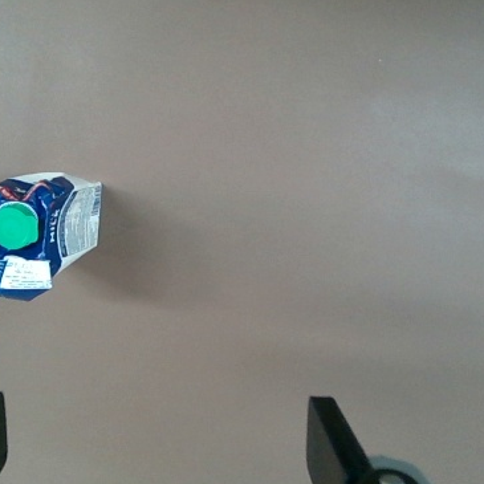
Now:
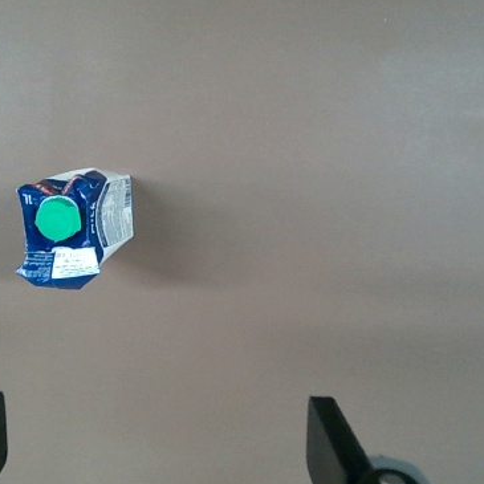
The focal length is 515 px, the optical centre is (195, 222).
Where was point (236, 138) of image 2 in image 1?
[215, 159]
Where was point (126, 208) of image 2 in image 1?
[93, 217]
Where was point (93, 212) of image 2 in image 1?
[55, 220]
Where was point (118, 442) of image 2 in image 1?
[55, 454]
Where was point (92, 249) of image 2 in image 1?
[46, 263]
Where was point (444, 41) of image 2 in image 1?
[435, 90]
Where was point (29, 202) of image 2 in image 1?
out of view
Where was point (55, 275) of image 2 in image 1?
[3, 284]
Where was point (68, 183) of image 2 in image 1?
[31, 188]
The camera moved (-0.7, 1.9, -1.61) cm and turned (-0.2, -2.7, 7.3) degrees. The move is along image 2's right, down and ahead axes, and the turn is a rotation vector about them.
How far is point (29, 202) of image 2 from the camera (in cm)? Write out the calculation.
Match in image 1: out of view, so can't triangulate
Estimated depth: about 38.6 cm
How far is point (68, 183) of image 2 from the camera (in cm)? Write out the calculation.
Match in image 1: (31, 188)
Lens distortion: small
With the camera's turn undone = (31, 188) rotated by (0.2, 2.7, -7.3) degrees = (54, 206)
Parallax in y = 206 - 183 = 23 px
Pixels from centre = 206 - 222 = -16 px
Depth = (focal length * move down - pixels from centre * move ahead) / parallax = (515 * 1.9 - (-16) * (-1.61)) / 23 = (978.5 - 25.76) / 23 = 952.74 / 23 = 41.4 cm
